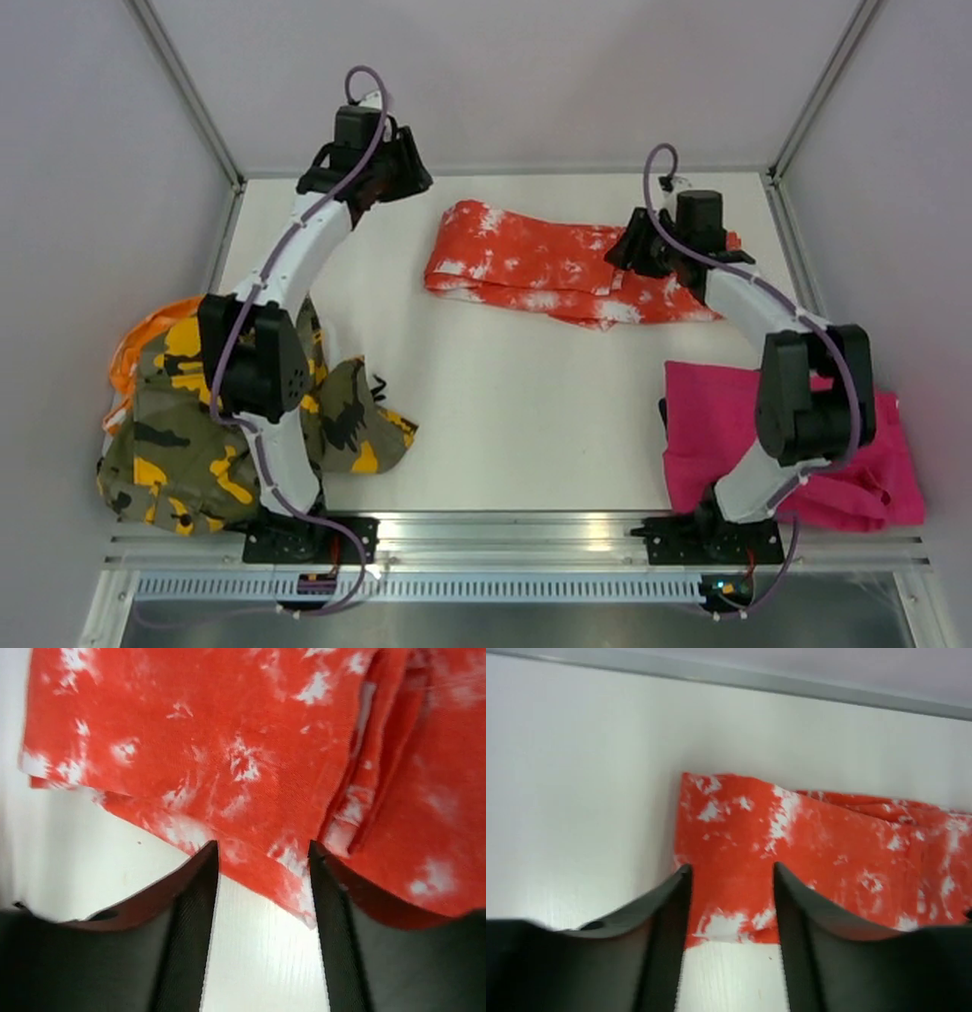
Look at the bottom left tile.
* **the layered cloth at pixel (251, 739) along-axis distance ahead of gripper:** 11.6 centimetres.
